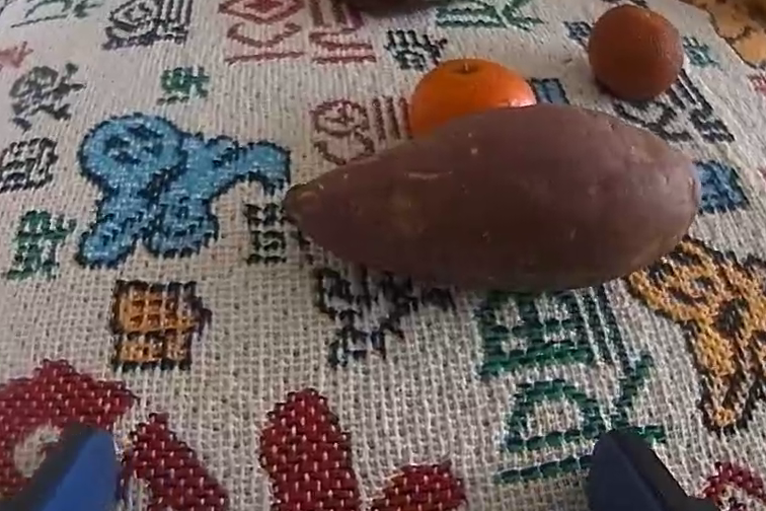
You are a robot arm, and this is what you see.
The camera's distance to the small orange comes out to 15 cm.
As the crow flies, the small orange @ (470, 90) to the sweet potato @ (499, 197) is 4 cm.
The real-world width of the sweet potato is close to 4 cm.
